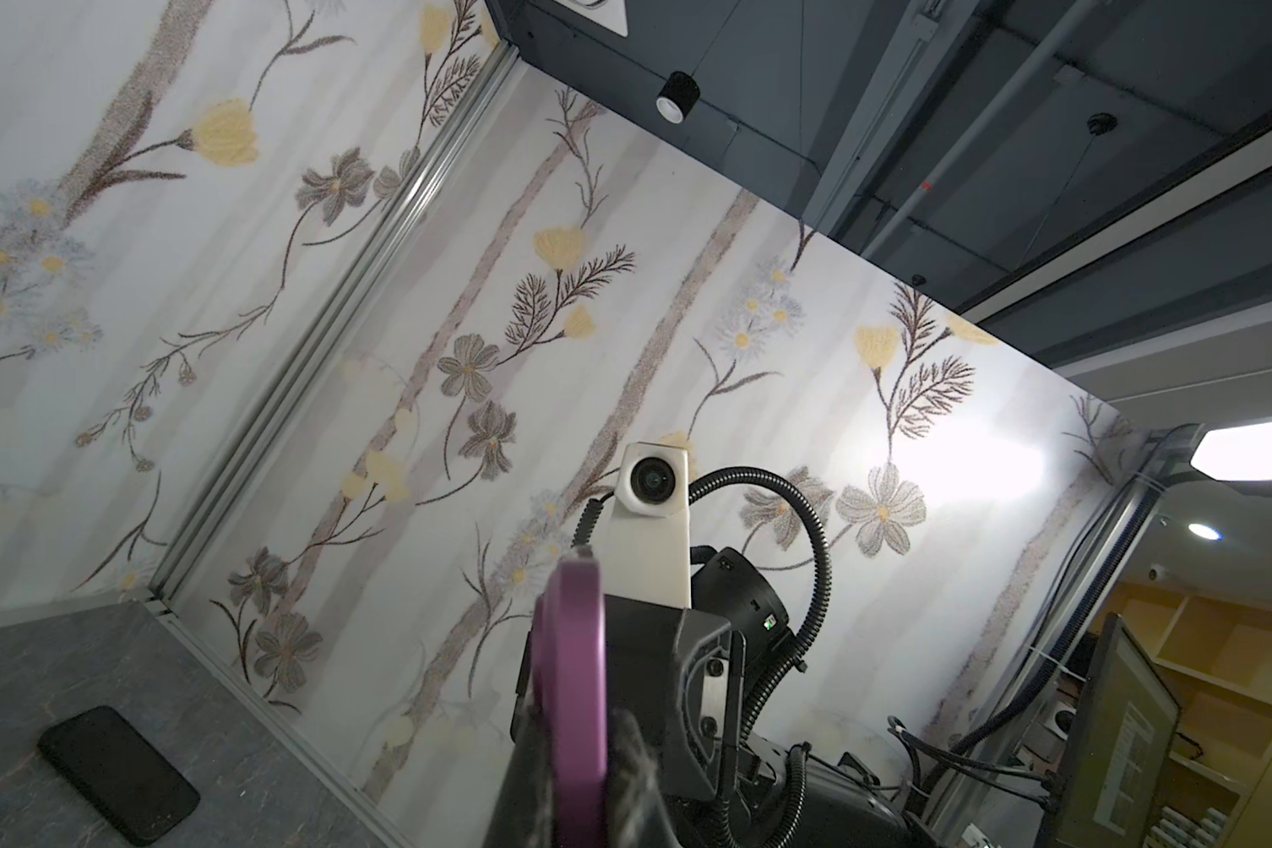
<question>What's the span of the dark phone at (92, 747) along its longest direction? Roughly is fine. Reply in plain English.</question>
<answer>I'd put the dark phone at (92, 747) at 15 cm.</answer>
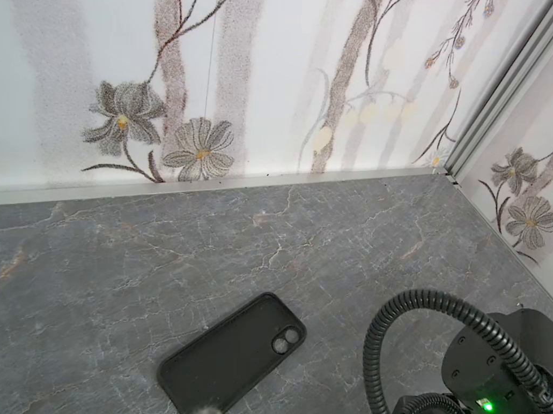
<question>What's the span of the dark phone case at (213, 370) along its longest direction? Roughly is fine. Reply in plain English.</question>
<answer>I'd put the dark phone case at (213, 370) at 15 cm.</answer>
